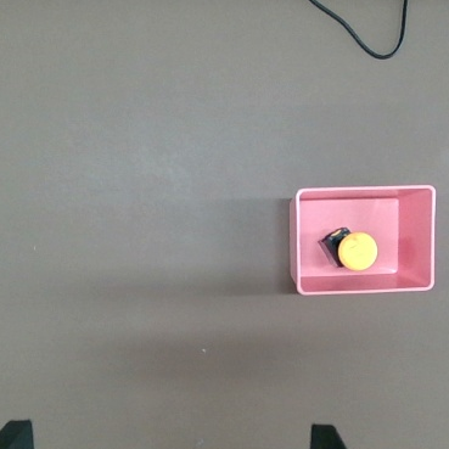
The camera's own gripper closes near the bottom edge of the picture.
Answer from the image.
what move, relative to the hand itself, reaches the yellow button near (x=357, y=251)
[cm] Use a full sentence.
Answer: The hand-frame displacement from the fingertips to the yellow button near (x=357, y=251) is 16.4 centimeters right, 3.7 centimeters up and 31.3 centimeters forward.
